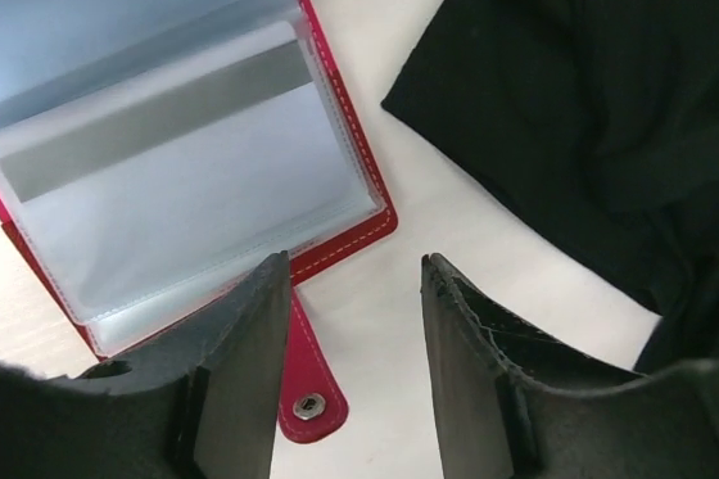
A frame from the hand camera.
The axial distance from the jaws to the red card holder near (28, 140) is 0.020 m.
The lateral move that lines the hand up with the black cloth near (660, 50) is 0.097 m to the right.
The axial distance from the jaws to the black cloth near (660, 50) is 0.067 m.
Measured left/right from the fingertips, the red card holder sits 0.084 m to the left.
